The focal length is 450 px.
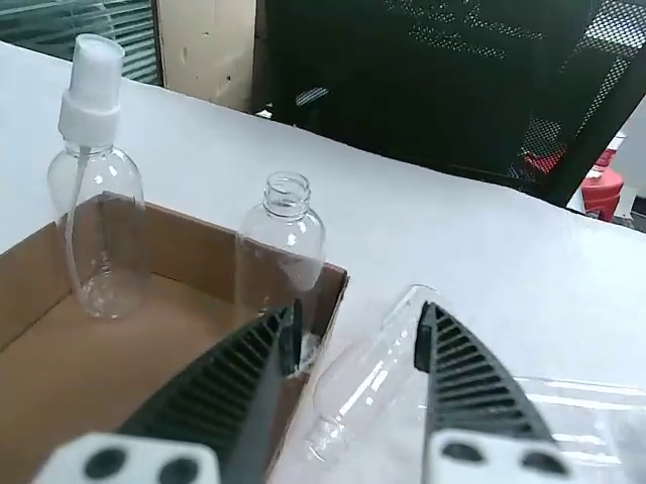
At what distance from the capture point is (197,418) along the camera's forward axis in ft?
0.284

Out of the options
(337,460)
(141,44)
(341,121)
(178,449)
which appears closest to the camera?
(178,449)

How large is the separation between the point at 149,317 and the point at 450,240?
241 mm

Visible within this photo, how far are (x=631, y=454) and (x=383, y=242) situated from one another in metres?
0.205

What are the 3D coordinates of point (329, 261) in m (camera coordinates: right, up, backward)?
(-0.002, -0.014, -0.334)

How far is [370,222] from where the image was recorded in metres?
0.384

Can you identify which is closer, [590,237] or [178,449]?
[178,449]

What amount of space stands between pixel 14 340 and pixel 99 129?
0.419 feet

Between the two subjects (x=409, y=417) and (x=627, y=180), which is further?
(x=627, y=180)

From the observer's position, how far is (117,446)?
7.3 cm

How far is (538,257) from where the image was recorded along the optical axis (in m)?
0.384

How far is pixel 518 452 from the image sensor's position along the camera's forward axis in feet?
0.237

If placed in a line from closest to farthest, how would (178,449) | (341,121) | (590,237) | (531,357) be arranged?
1. (178,449)
2. (531,357)
3. (590,237)
4. (341,121)

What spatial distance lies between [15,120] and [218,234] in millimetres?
303

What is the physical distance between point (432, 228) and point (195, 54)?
983 millimetres

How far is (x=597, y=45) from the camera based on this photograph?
444mm

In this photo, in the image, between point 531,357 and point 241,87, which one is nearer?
point 531,357

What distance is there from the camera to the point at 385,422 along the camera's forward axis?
24.0cm

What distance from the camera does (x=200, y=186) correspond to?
38.5cm

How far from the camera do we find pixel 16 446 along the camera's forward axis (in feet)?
0.649

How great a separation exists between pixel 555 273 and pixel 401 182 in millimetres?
161

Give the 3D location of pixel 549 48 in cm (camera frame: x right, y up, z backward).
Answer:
(21.8, 19.4, -45.8)

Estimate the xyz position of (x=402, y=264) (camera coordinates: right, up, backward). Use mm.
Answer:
(54, -17, -347)
